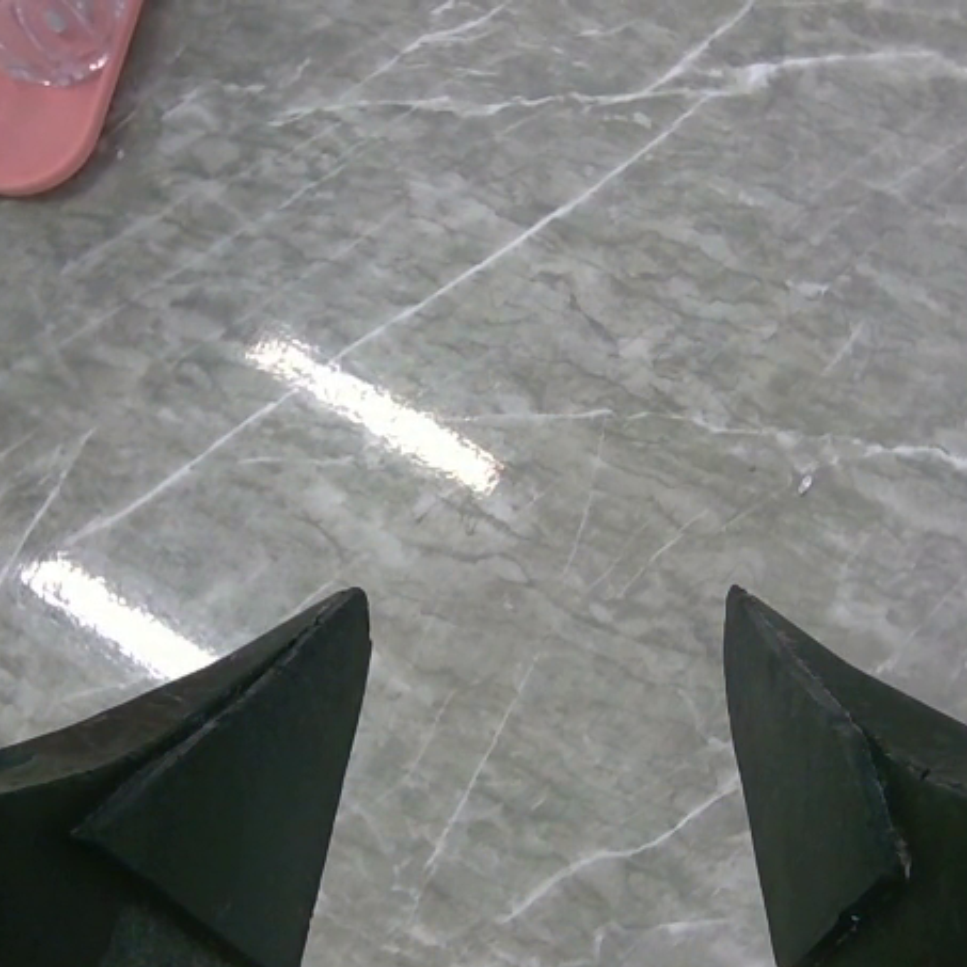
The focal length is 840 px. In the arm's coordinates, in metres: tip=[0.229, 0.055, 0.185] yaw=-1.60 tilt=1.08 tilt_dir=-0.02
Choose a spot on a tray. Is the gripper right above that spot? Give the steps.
Tray: at (1, 107)
Where the gripper would land: (573, 651)
Error right in the picture ≈ -0.256 m
Error up in the picture ≈ 0.237 m
Picture right, in the arm's axes = (cos(yaw), sin(yaw)) = (cos(-1.60), sin(-1.60)) = (-0.029, -1.000)
Picture up, in the arm's axes = (-sin(yaw), cos(yaw)) = (1.000, -0.029)
Move = error right · picture right + error up · picture up = -0.256 · (-0.029, -1.000) + 0.237 · (1.000, -0.029) = (0.244, 0.249) m
Goal = tip + move = (0.229, 0.055) + (0.244, 0.249) = (0.473, 0.304) m
Distance to move = √(0.244² + 0.249²) = 0.349 m
Lined up (within 0.02 m)? 0.349 ≥ 0.02, so no
